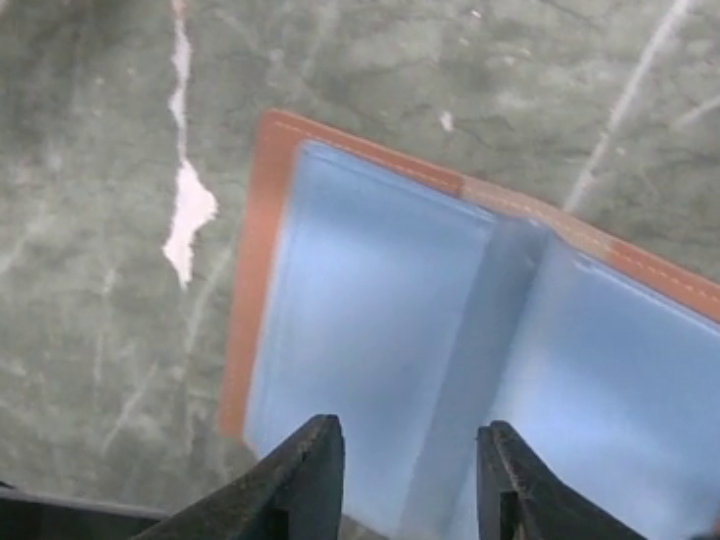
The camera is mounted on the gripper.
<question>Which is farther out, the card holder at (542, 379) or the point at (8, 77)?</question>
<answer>The point at (8, 77)</answer>
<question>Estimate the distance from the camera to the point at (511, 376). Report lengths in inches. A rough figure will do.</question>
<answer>7 in</answer>
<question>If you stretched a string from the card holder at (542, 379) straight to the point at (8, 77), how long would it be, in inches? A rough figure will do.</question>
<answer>8 in</answer>
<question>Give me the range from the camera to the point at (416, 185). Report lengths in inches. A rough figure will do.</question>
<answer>7 in</answer>
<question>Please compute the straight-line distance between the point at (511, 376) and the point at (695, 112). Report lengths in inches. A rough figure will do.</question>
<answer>3 in</answer>
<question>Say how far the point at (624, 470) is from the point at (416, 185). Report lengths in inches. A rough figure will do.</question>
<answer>3 in</answer>
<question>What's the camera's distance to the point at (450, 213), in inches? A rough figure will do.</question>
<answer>7 in</answer>
